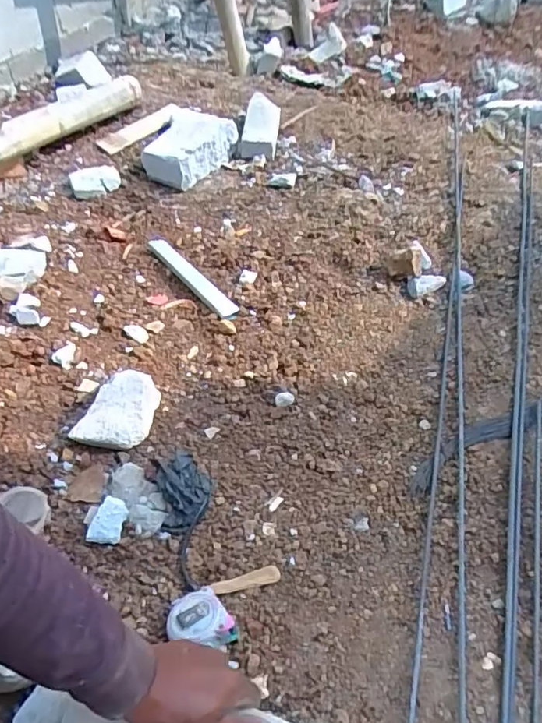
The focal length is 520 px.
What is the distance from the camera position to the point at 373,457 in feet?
2.33

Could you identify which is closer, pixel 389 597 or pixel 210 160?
pixel 389 597

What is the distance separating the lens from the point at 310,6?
1846 millimetres

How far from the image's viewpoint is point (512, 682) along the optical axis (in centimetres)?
52.0

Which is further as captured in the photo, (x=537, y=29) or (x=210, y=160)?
(x=537, y=29)

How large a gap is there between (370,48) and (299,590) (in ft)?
5.60

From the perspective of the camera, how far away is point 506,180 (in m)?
1.18

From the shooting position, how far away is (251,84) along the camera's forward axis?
5.307 ft

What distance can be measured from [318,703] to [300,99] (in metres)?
1.46

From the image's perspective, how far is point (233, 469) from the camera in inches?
27.98

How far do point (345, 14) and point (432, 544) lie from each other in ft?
5.75

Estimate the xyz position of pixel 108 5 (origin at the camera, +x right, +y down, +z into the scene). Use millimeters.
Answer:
(-610, -1317, 2099)

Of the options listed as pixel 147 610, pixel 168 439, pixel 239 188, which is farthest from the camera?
pixel 239 188

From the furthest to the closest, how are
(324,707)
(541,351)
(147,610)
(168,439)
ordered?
(541,351) > (168,439) > (147,610) > (324,707)

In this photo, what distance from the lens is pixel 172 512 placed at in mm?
655

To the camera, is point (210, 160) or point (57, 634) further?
point (210, 160)

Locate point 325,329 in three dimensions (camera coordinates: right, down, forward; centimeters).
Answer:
(9.1, -5.1, 88.7)

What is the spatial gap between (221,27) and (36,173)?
117.3 centimetres

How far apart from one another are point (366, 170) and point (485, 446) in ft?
2.42

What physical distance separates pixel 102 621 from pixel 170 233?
86.3cm

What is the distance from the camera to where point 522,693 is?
513mm

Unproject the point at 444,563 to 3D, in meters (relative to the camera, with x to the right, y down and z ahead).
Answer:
(0.210, 0.246, 0.613)

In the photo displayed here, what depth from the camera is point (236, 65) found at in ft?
6.61
